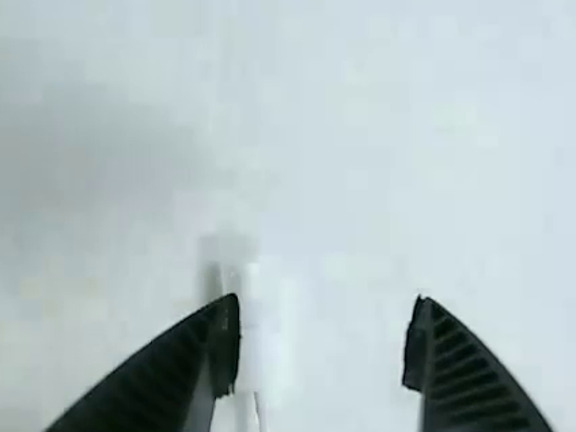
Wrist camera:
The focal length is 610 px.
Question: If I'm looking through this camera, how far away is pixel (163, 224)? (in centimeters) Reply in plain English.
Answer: It's about 21.1 cm away.

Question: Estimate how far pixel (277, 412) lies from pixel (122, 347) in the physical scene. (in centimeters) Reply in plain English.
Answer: 5.7 cm

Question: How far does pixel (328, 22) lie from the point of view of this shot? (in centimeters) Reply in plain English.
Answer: About 23.6 cm.

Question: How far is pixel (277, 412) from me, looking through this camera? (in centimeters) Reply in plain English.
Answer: 20.9 cm from the camera.

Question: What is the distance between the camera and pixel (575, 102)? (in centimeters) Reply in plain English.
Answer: Maybe 24.7 cm.

